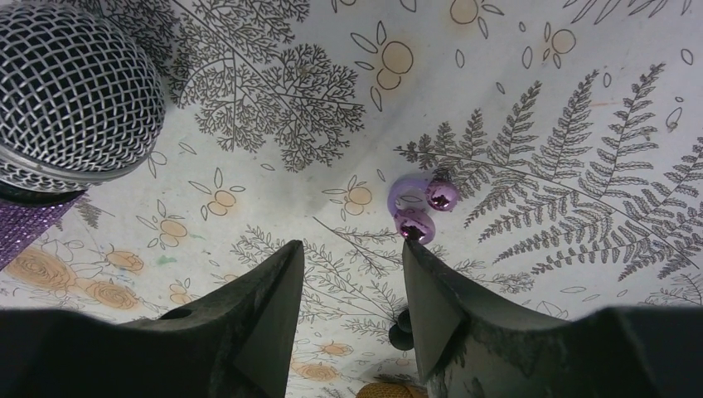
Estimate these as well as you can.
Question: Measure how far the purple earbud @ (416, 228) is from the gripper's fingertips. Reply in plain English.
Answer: Measured at the fingertips, my distance to the purple earbud @ (416, 228) is 2.9 cm.

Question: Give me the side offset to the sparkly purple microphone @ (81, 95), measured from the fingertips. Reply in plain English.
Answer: Compared with the fingertips, the sparkly purple microphone @ (81, 95) sits off to the side by 6.7 cm to the left.

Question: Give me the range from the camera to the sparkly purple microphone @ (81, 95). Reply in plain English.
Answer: Along the camera's viewing axis, the sparkly purple microphone @ (81, 95) is 8.9 cm out.

